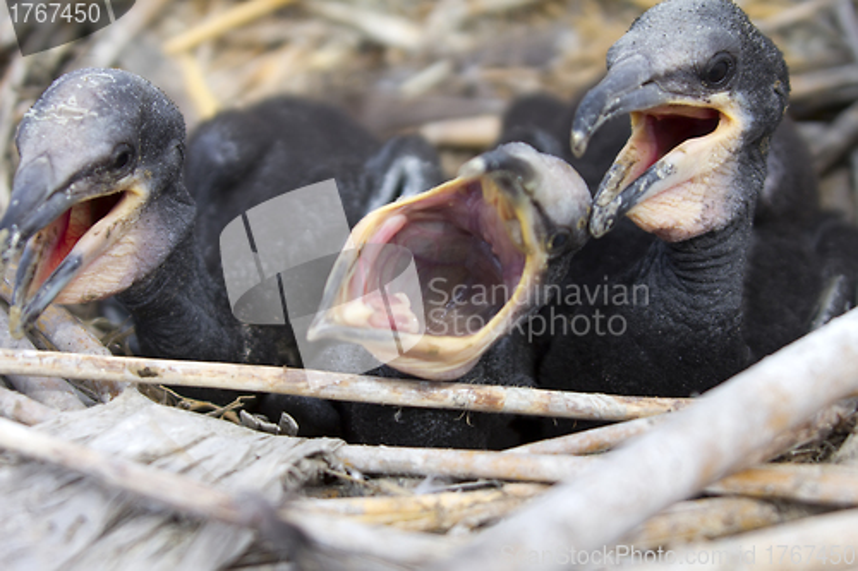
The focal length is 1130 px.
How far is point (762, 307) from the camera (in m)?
0.541
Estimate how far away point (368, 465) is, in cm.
40.1
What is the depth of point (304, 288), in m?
0.533
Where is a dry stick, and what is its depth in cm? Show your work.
Position in the image: (460, 463)
Edge pixels: (337, 456), (598, 460)
Size in pixels = √((598 − 337)² + (460 − 456)²) = 261 px
Real size ≈ 9.0 cm
Depth = focal length × real size ÷ size in pixels = 1130 × 9.0 ÷ 261 = 39.0 cm
